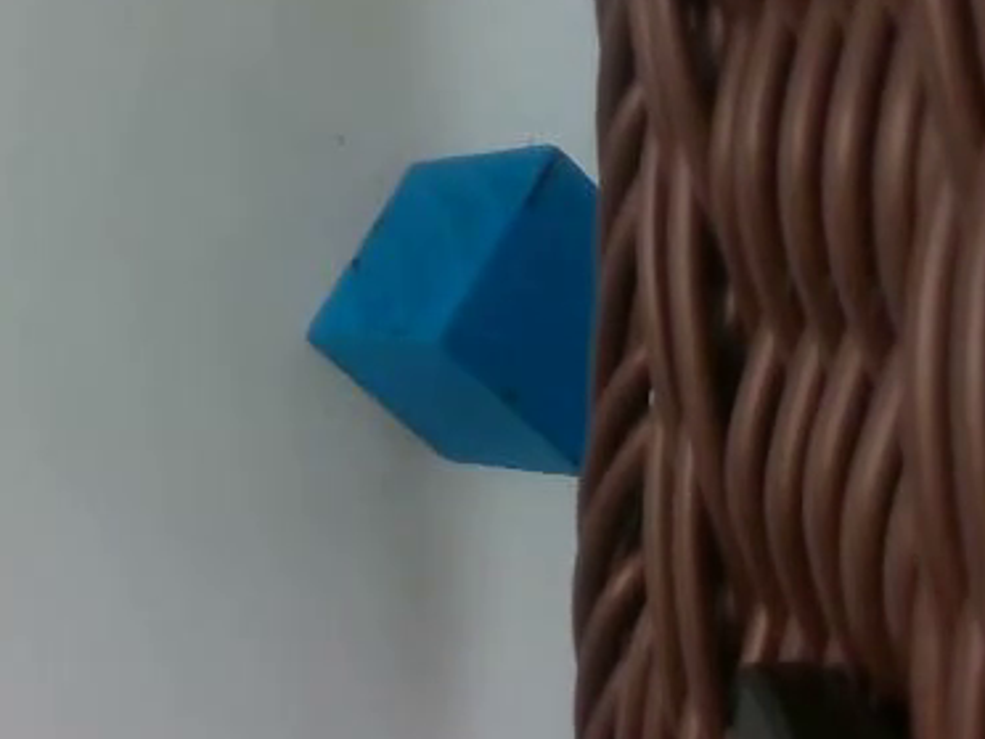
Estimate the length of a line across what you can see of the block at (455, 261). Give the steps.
Physical size ≈ 6.9 cm
Endpoints: (442, 457), (463, 156)
Apparent size = √((463 − 442)² + (457 − 156)²) = 302 px
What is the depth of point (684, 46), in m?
0.131
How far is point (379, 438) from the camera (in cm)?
36.9
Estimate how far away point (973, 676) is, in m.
0.099
